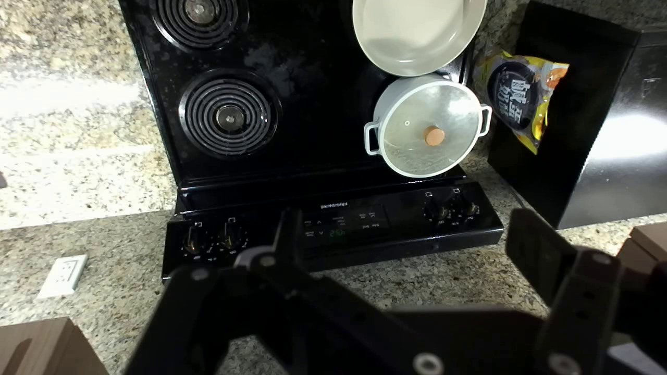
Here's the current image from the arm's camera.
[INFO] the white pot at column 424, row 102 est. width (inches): 9.5
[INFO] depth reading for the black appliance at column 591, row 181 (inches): 33.4
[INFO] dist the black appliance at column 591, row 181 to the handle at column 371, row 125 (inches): 19.9
